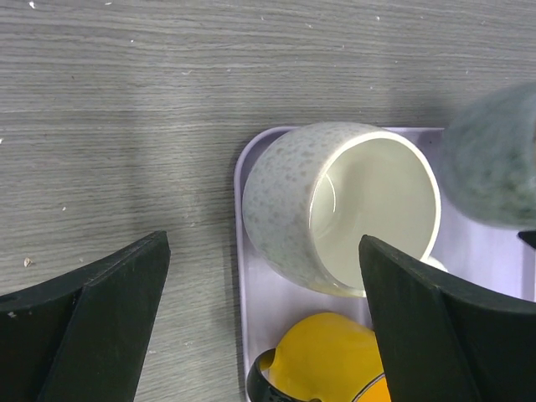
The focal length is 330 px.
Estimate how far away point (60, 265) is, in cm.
18.2
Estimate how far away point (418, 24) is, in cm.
26.3
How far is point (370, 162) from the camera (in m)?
0.183
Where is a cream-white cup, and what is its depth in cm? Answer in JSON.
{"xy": [332, 183], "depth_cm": 22.8}
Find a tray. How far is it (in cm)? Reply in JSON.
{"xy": [487, 255], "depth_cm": 31.3}
